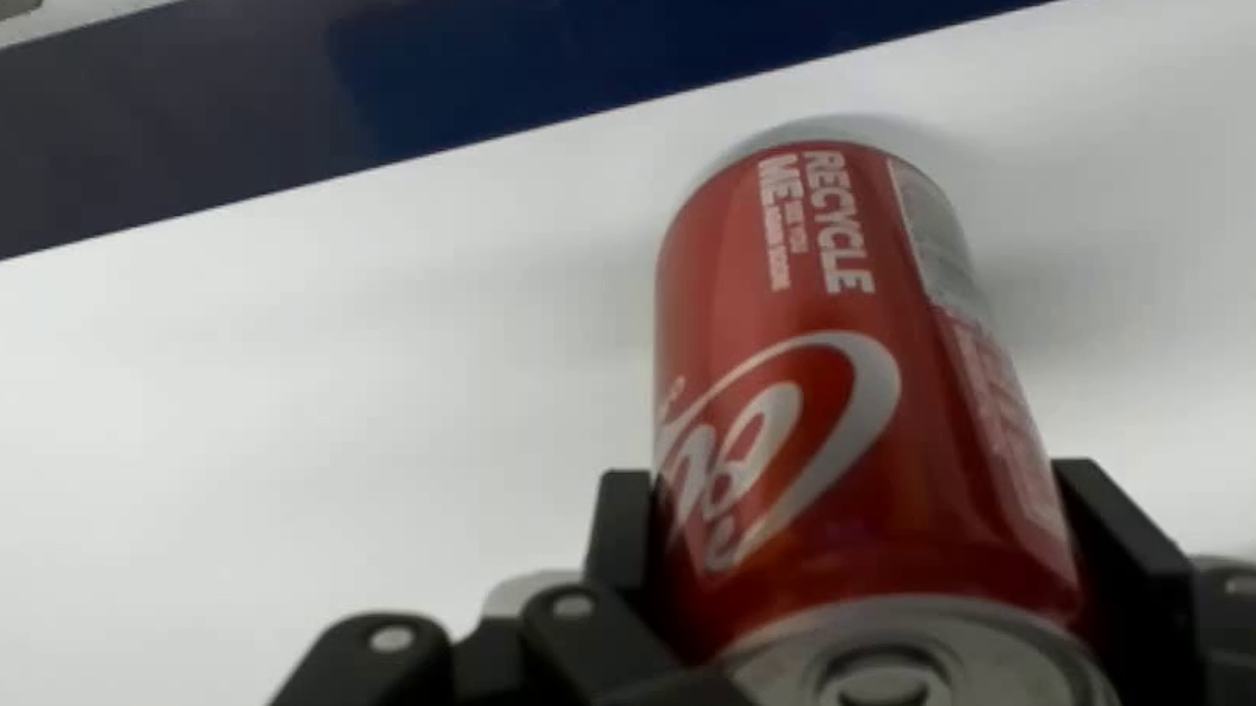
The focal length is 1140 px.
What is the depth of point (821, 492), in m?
0.13
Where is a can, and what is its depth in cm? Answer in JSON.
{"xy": [872, 590], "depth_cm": 12.0}
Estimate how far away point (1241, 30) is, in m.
0.20
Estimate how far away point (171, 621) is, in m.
0.33
